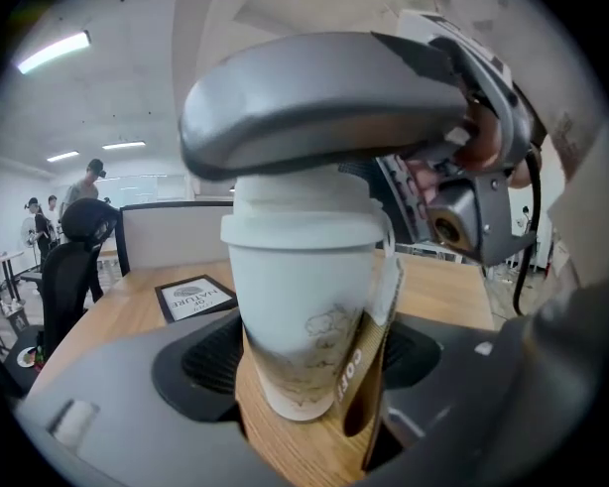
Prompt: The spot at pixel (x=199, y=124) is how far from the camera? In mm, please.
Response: 102 millimetres.

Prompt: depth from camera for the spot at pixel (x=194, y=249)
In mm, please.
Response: 551 millimetres.

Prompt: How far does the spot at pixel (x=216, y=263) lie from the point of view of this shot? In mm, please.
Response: 572 millimetres.

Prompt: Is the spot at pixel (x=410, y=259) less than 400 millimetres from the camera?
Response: No.

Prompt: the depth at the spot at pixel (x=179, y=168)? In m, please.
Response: 3.696 metres.

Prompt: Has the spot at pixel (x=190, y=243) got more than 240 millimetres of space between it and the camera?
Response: Yes.

